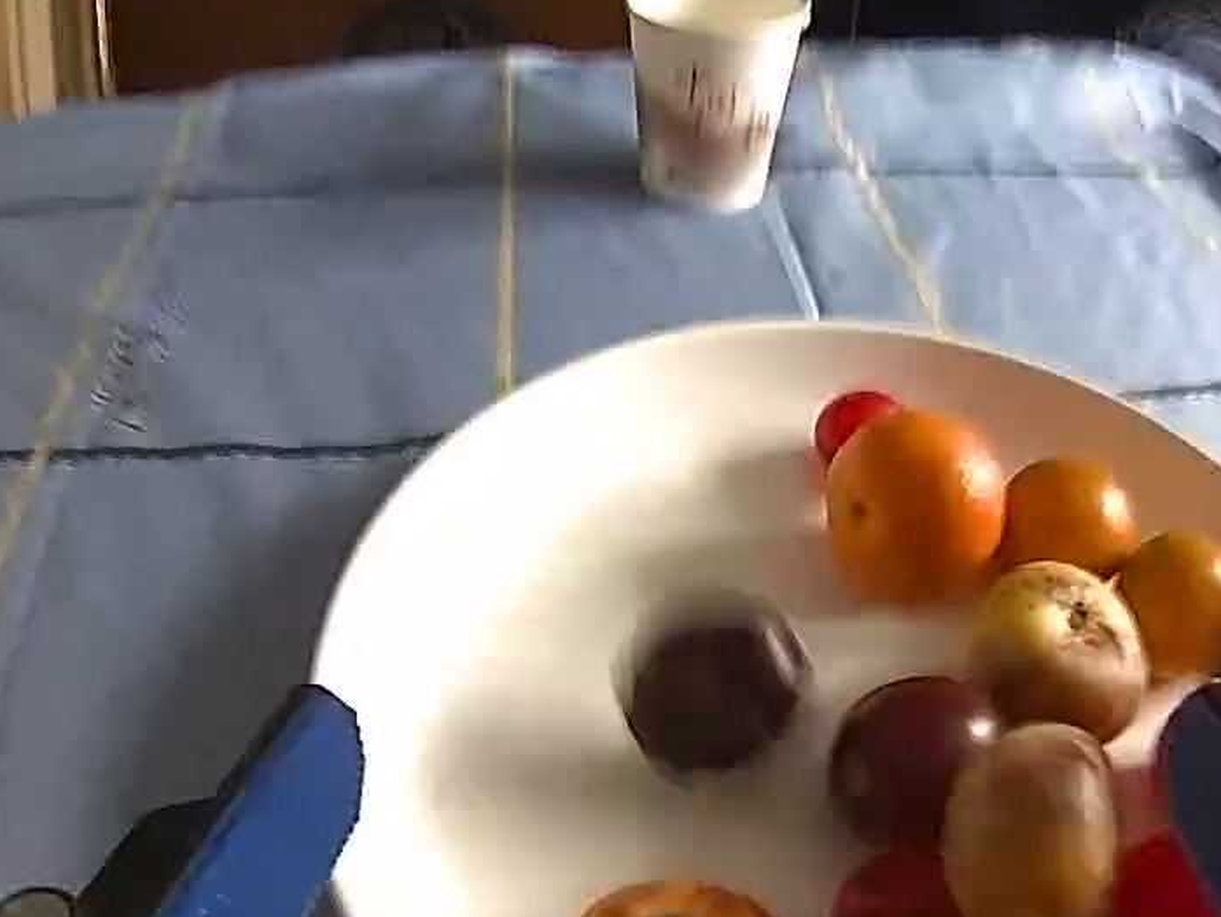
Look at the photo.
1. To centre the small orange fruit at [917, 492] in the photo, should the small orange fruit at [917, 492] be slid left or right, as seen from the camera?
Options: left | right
left
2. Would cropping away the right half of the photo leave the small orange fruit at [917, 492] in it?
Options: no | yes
no
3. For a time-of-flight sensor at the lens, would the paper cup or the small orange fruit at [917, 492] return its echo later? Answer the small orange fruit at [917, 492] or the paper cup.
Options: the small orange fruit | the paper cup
the paper cup
